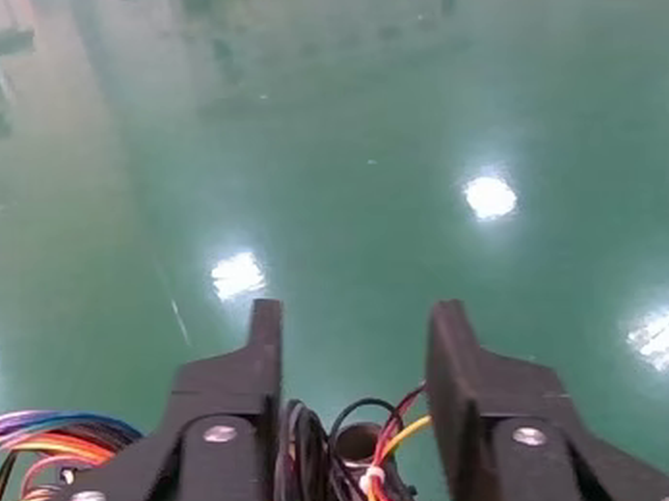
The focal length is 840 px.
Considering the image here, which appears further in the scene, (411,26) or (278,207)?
(411,26)

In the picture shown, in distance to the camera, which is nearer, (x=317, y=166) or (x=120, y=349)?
(x=120, y=349)

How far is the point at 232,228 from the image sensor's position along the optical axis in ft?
8.403

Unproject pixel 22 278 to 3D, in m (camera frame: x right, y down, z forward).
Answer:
(-0.950, 0.087, 2.524)

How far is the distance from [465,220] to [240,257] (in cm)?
64.8

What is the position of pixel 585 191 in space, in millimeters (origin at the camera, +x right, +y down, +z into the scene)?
(690, -158, 2359)

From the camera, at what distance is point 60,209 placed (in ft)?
9.290

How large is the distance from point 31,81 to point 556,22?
7.527 ft

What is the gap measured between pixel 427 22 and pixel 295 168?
1.259 m

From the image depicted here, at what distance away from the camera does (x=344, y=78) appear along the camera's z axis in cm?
332.0

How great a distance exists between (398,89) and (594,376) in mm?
1656

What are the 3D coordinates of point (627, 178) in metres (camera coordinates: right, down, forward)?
(0.810, -0.196, 2.373)

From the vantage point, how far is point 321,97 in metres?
3.191

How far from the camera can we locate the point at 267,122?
10.166 feet

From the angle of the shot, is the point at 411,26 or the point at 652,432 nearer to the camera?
the point at 652,432

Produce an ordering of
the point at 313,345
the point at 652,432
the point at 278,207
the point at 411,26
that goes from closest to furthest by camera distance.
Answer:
1. the point at 652,432
2. the point at 313,345
3. the point at 278,207
4. the point at 411,26

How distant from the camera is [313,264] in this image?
2.333 m

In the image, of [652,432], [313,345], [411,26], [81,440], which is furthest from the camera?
[411,26]

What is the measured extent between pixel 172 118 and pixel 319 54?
714mm

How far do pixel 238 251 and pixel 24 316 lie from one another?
2.103 feet

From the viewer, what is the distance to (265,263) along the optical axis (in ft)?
7.815

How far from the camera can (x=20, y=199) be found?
2.923 metres

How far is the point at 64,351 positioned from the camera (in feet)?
7.296
